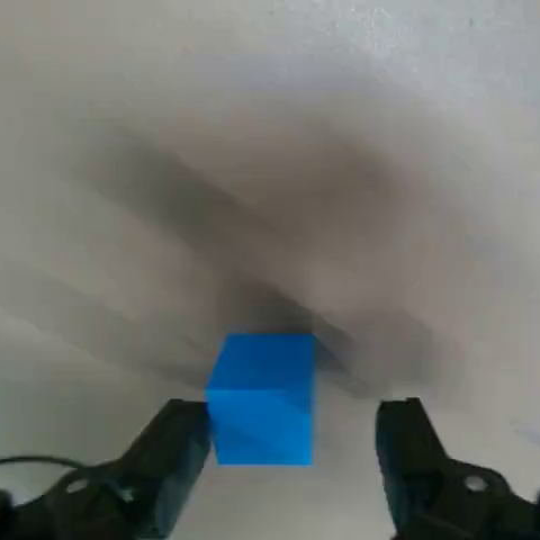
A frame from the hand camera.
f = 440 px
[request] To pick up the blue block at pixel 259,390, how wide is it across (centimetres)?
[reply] approximately 3.3 centimetres
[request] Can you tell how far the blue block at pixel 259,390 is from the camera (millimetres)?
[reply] approximately 133 millimetres
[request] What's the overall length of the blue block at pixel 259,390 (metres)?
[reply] approximately 0.047 metres
